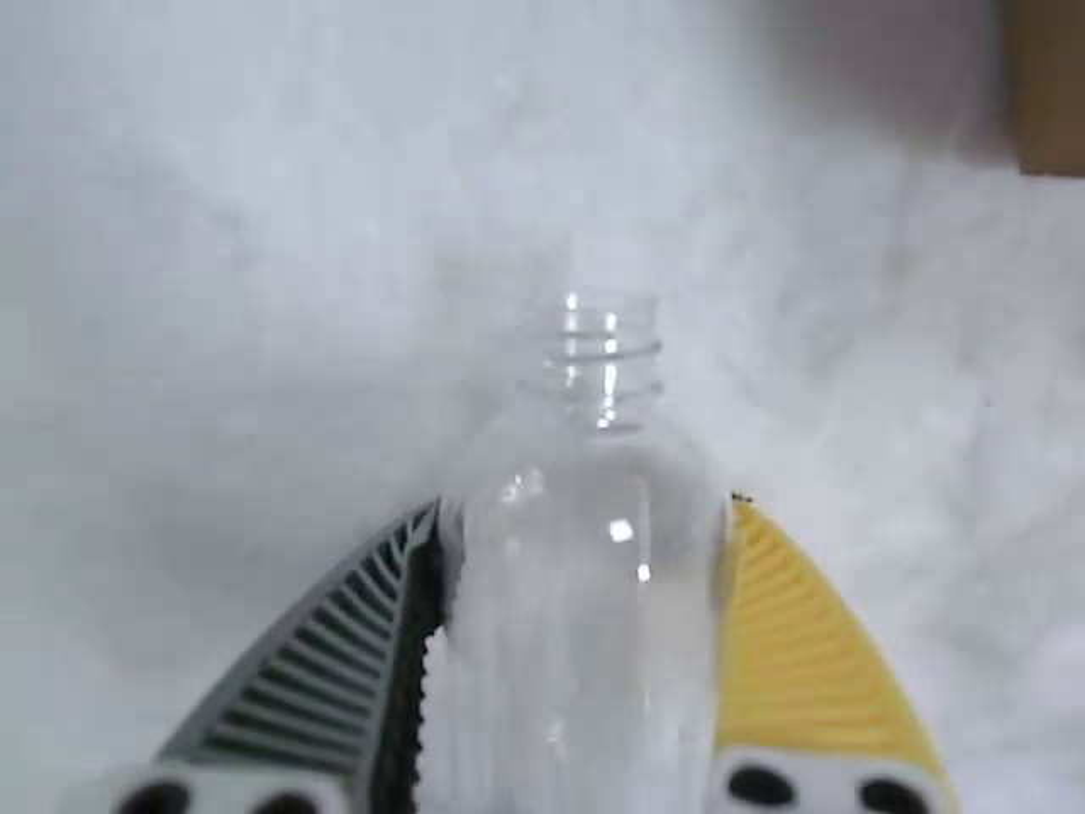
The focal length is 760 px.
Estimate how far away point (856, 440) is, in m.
0.127
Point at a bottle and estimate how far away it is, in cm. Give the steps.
Location: (585, 509)
Edge pixels: (446, 553), (719, 553)
Span in the image = 719 − 446 = 273 px
Physical span ≈ 4.4 cm
Distance from the camera = focal length × physical span ÷ span in the image = 760 × 4.4 ÷ 273 = 12.2 cm
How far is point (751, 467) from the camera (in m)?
0.129
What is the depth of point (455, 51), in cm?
11.3
